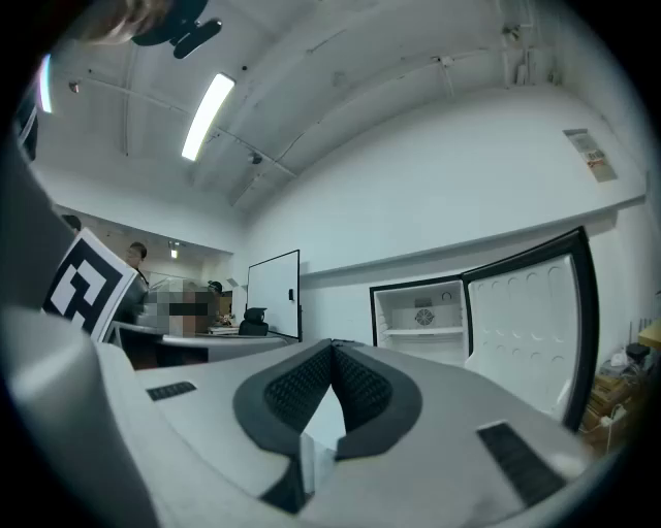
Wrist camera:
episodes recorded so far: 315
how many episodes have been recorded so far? 315 episodes
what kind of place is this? an indoor workspace with white walls
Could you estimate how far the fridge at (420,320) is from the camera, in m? 0.71
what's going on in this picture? a fisheye view from a gripper shows a white room with an open, empty-looking fridge, a whiteboard, and some people and desks off to the left.
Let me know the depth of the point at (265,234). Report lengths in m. 2.56
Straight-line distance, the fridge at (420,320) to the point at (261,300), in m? 1.87
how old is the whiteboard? can't tell from a photo
